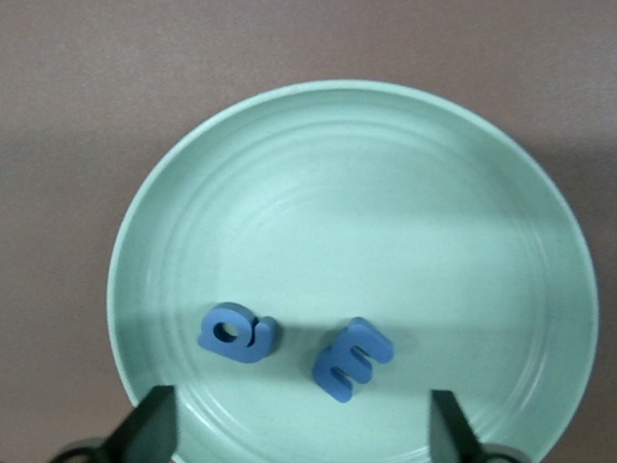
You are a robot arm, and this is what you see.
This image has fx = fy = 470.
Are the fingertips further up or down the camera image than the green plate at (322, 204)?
Down.
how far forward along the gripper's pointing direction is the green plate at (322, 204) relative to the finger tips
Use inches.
1.7 in forward.
